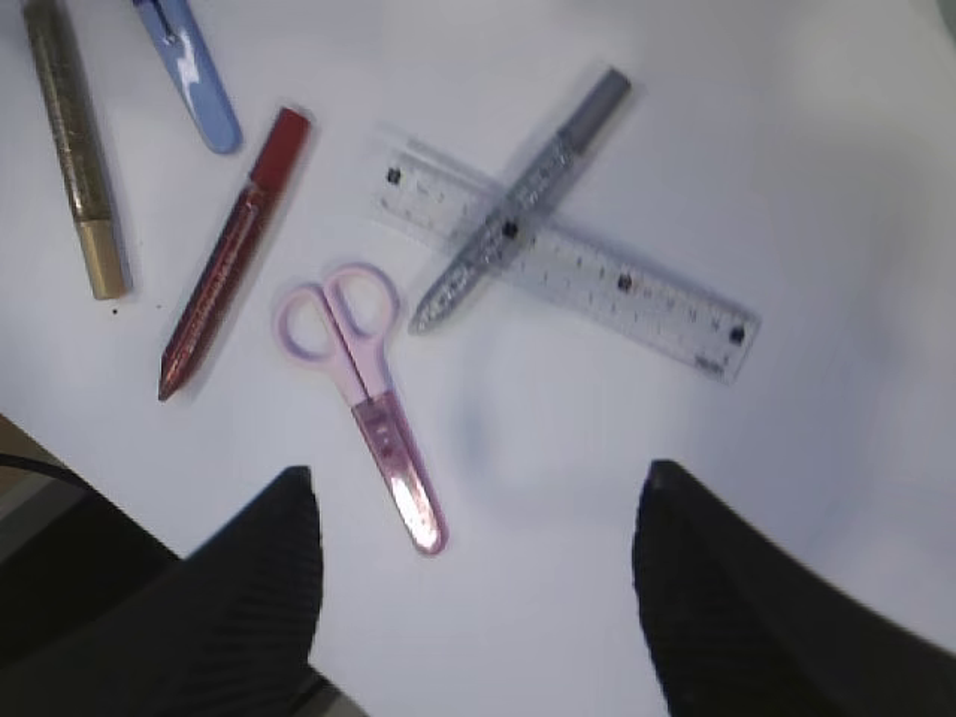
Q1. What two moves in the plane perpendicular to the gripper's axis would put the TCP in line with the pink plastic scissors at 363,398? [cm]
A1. left by 4.4 cm and down by 8.0 cm

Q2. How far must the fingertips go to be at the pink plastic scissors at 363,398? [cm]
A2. 19.4 cm

